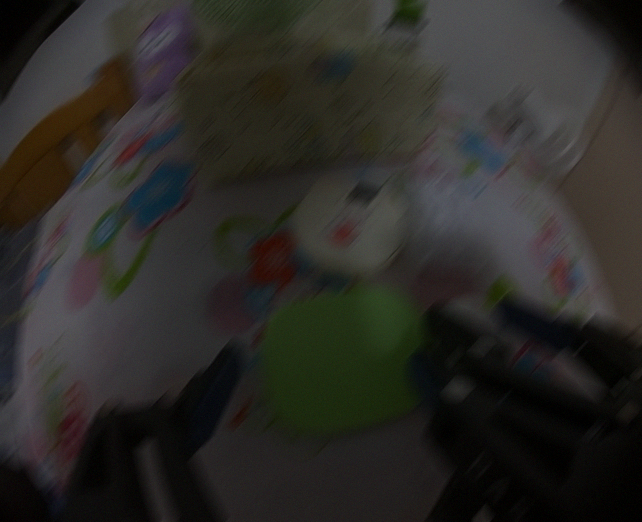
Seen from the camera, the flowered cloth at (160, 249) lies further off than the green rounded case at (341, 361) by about 3.3 centimeters.
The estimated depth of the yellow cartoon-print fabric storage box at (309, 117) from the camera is 14.3 centimeters.
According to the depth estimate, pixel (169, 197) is 17.4 centimeters from the camera.
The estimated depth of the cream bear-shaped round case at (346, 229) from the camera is 15.4 centimeters.
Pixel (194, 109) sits 11.0 centimeters from the camera.
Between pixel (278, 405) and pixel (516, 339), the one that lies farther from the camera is pixel (516, 339).
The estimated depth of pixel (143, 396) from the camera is 10.7 centimeters.
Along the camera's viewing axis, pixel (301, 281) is 14.6 centimeters out.
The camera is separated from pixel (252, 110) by 12.7 centimeters.
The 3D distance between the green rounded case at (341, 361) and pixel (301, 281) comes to 5.3 centimeters.
